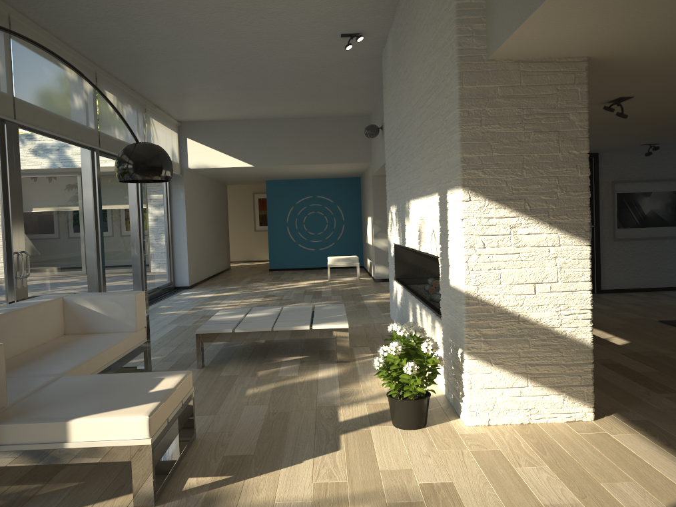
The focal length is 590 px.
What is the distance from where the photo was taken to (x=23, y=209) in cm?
523

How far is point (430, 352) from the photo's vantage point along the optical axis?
308cm

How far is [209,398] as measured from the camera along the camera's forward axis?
12.8 feet

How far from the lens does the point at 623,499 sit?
2333 millimetres

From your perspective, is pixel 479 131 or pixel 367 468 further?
pixel 479 131

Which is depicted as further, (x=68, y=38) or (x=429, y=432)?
(x=68, y=38)

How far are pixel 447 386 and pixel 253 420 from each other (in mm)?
1223

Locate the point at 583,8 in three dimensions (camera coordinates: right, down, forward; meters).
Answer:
(1.00, -0.99, 2.38)

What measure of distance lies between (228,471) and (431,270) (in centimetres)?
405

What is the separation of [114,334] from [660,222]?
24.0 feet

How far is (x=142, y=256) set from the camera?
28.8 ft

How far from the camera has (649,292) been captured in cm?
824

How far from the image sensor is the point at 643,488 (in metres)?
2.43

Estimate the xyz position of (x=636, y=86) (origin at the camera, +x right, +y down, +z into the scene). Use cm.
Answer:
(198, -111, 392)

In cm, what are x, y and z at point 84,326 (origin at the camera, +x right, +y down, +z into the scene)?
(-186, 53, 435)

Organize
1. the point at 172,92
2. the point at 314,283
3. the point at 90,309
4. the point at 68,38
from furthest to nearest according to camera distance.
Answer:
the point at 314,283 → the point at 172,92 → the point at 68,38 → the point at 90,309

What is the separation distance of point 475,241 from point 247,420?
165 centimetres

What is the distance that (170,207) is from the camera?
1075 cm

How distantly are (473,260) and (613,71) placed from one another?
1.46 m

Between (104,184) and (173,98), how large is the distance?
1998mm

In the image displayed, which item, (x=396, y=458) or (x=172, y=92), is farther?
(x=172, y=92)

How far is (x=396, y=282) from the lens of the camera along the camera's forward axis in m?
6.28

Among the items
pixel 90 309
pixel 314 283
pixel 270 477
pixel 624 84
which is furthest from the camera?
pixel 314 283
